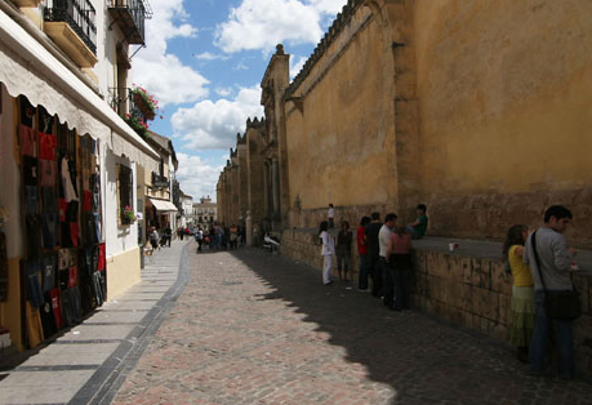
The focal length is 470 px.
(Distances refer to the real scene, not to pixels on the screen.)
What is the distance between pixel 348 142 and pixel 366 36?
3354 millimetres

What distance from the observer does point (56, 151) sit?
681 centimetres

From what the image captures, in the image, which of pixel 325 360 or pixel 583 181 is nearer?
pixel 325 360

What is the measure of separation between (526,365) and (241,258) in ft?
56.0

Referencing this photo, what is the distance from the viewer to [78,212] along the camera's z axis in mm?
7486

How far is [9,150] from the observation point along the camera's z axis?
5543 millimetres

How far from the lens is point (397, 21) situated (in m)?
11.0

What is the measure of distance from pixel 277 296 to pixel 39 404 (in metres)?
6.24

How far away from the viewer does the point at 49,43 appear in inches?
275

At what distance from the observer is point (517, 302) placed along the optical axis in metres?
5.04

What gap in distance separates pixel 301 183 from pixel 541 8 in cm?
1588

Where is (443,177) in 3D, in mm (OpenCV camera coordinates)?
(3030, -512, 10101)

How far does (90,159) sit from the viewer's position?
847cm

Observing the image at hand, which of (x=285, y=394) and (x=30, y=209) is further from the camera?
(x=30, y=209)

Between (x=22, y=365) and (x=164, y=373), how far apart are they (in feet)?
5.64

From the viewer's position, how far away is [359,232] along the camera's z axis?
10.2m

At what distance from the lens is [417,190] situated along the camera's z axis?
11.0 meters

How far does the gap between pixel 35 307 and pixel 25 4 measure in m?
4.13

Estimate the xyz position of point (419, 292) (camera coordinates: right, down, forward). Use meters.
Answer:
(2.03, 1.49, 7.95)

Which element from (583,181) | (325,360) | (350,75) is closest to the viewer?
(325,360)

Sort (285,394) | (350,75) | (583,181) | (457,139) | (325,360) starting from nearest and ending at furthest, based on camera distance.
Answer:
(285,394), (325,360), (583,181), (457,139), (350,75)

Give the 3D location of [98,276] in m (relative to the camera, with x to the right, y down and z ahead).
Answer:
(-3.68, 1.38, 8.51)

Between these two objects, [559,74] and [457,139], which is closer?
[559,74]
